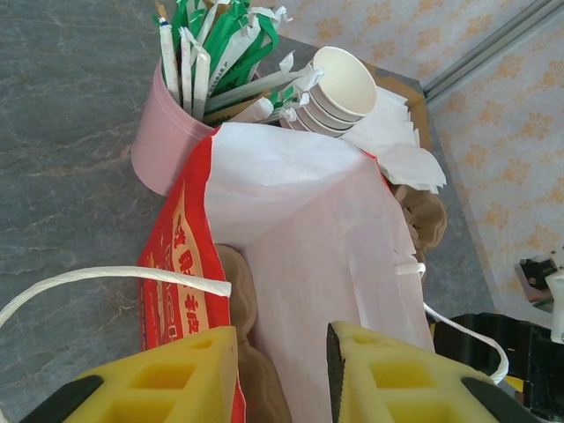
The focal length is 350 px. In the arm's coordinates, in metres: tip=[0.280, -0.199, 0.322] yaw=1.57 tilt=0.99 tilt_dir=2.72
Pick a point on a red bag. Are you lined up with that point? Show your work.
Red bag: at (195, 307)
Going straight down, the gripper lands at: (120, 359)
Gap right in the picture ≈ -0.001 m
Gap up in the picture ≈ 0.019 m
Picture right, in the arm's axes = (cos(yaw), sin(yaw)) = (cos(1.57), sin(1.57)) = (0.001, 1.000)
Picture up, in the arm's axes = (-sin(yaw), cos(yaw)) = (-1.000, 0.001)
Move = gap right × picture right + gap up × picture up = -0.001 × (0.001, 1.000) + 0.019 × (-1.000, 0.001) = (-0.019, -0.001) m
Target = tip + move = (0.280, -0.199) + (-0.019, -0.001) = (0.261, -0.200) m
Length of the move = √((-0.019)² + (-0.001)²) = 0.019 m
Lined up (within 0.02 m)? 0.019 < 0.02, so yes
